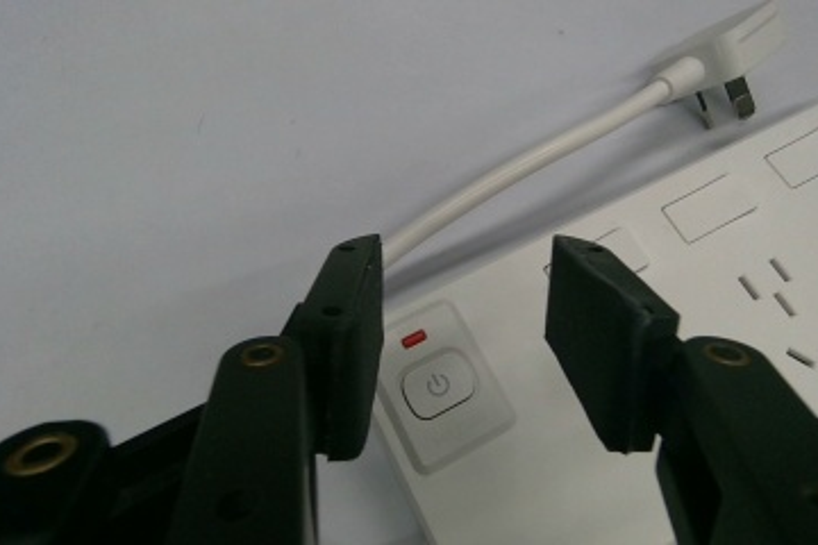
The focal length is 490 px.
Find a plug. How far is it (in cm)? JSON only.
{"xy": [739, 39], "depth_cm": 16.5}
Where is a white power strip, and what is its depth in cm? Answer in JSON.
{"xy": [766, 237], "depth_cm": 15.0}
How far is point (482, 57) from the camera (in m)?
0.202
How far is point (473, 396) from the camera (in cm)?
12.9
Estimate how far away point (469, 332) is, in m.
0.135
